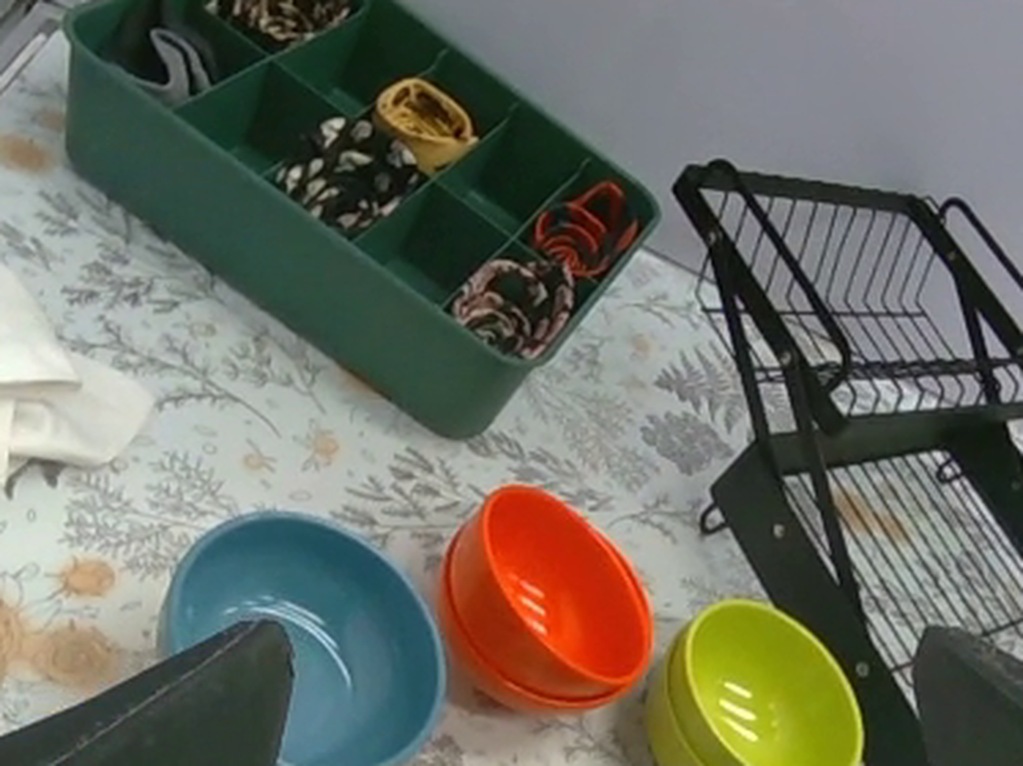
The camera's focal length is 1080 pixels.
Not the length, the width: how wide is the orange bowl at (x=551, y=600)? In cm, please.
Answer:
10.8 cm
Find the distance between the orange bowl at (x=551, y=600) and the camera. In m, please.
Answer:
0.544 m
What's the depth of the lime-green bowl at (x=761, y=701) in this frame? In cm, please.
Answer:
59.8 cm
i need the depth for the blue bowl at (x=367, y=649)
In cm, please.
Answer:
46.4 cm
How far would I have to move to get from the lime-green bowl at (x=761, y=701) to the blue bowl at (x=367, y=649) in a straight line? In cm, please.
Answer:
23.6 cm
